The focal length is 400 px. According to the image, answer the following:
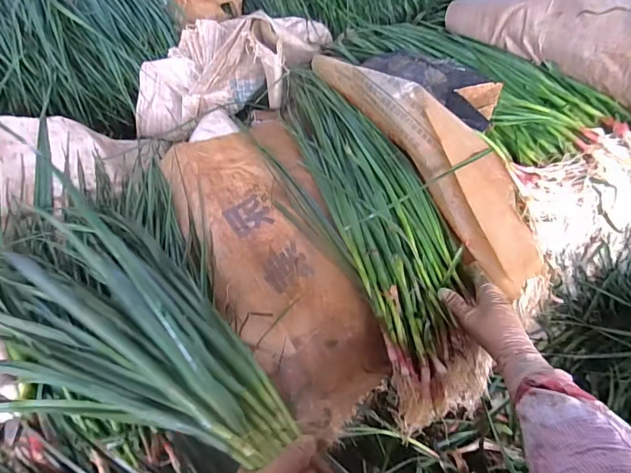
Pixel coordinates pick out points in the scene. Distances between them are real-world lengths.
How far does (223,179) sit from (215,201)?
0.053m

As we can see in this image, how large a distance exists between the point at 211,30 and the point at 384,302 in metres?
0.762

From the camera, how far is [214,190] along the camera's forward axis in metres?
0.677

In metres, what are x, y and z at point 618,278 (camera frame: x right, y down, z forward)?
(0.626, 0.088, 0.830)

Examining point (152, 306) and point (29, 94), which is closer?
point (152, 306)

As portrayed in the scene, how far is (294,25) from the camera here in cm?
106.6

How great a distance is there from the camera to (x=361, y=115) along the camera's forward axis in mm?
726

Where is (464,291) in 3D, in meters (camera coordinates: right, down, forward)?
(0.224, 0.082, 0.602)

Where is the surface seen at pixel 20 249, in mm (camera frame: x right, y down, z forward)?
(-457, 21, 621)

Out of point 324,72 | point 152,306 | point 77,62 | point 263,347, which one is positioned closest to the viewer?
point 152,306

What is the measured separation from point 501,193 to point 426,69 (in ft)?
0.982

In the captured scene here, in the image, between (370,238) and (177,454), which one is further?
(370,238)

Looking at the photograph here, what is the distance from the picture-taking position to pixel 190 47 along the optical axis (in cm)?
96.6

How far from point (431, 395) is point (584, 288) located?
1.679 ft

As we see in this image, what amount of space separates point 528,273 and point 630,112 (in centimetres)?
36.2

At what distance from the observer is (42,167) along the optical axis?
732 mm

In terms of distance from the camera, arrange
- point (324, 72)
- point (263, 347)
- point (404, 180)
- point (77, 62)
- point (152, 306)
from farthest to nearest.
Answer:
1. point (77, 62)
2. point (324, 72)
3. point (404, 180)
4. point (263, 347)
5. point (152, 306)

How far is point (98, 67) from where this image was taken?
93.5 cm

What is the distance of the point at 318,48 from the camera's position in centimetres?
106.1

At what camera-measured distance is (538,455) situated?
1.287ft

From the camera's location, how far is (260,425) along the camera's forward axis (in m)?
0.410

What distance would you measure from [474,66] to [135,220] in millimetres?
693

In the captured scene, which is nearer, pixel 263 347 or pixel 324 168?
pixel 263 347
